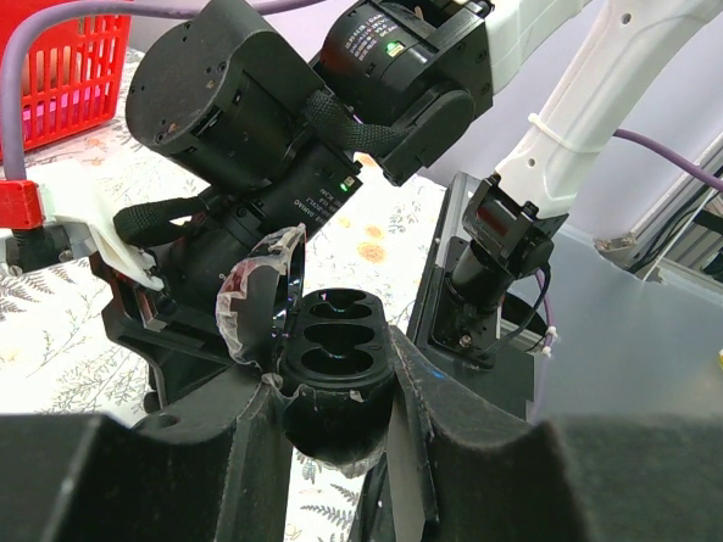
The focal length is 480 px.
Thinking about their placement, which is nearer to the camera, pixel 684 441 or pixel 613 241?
pixel 684 441

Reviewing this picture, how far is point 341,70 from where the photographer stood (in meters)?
0.236

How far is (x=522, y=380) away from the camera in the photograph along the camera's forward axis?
48.4 cm

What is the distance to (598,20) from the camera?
369mm

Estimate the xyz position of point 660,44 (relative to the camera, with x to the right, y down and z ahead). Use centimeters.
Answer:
(21.1, -16.1, 34.4)

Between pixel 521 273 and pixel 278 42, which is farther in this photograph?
pixel 521 273

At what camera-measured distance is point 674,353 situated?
61.1 centimetres

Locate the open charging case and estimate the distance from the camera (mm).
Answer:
(334, 345), 117 mm

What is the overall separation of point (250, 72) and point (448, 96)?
0.092m

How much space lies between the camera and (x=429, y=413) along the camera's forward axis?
0.257ft

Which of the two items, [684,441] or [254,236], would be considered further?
[254,236]

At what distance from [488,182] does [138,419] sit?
35.8 cm

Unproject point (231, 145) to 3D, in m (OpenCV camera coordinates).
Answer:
(-0.054, -0.051, 0.194)

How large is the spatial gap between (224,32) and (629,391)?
0.540m

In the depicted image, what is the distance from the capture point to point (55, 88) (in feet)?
1.515

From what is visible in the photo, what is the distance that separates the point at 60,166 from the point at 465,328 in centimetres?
38.9

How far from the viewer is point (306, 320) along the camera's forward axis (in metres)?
0.122

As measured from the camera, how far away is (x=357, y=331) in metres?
0.121
